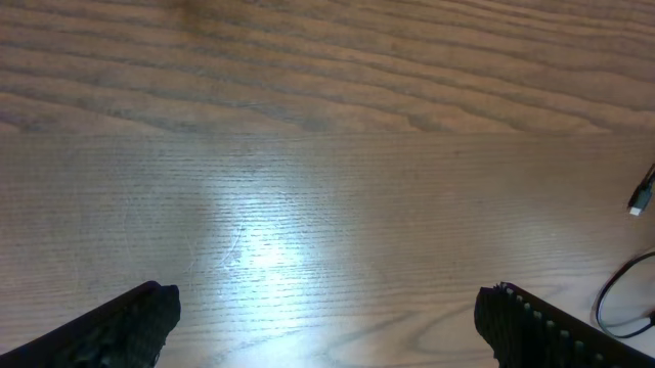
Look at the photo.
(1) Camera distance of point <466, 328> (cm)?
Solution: 35.8 centimetres
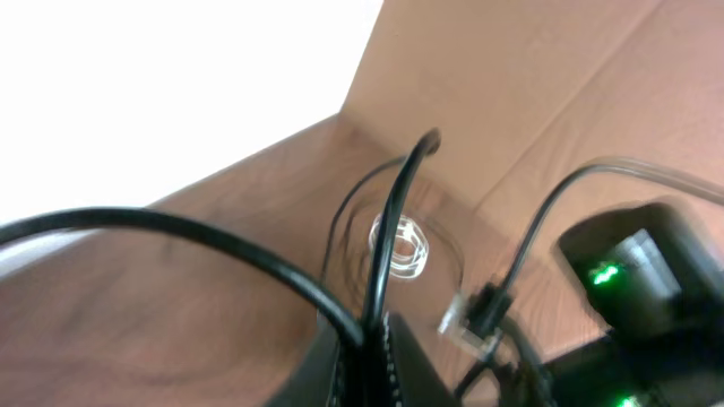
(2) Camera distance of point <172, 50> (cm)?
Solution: 41.4 centimetres
